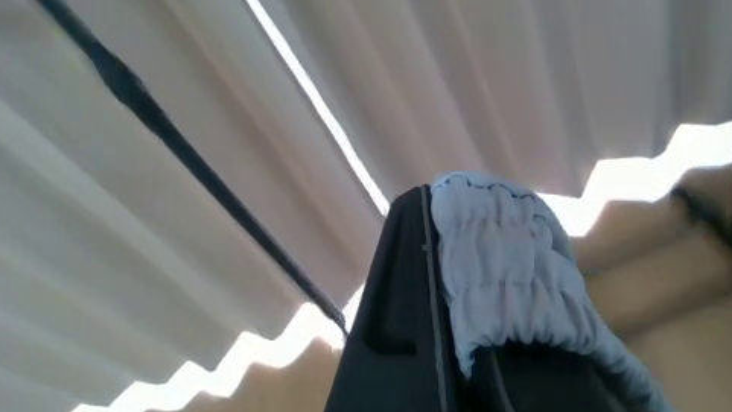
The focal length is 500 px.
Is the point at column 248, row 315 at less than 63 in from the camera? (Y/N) Y
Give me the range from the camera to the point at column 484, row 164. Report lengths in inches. Approximately 41.5 in
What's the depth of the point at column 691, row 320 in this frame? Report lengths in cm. Approximately 91.1 cm
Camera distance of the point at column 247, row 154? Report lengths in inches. Approximately 39.1 in
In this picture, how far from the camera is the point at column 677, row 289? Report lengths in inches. Approximately 37.8 in
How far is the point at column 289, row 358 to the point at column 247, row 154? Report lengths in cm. Approximately 58.1 cm
